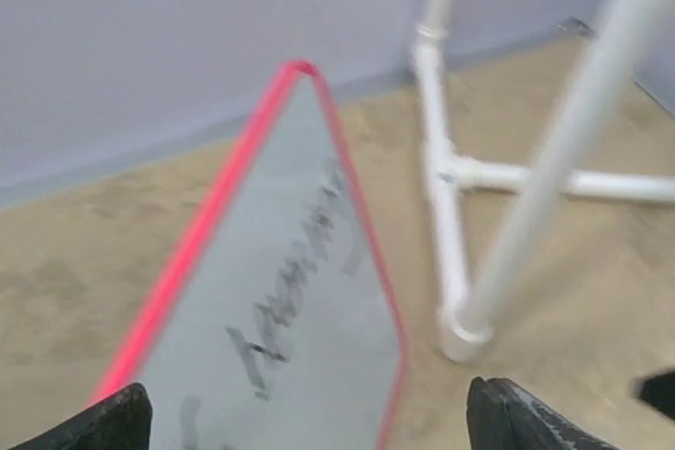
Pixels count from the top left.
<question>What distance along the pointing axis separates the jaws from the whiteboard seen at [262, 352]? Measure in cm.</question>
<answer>The whiteboard: 10cm.</answer>
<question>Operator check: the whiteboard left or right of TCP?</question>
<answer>Left, that's it.</answer>
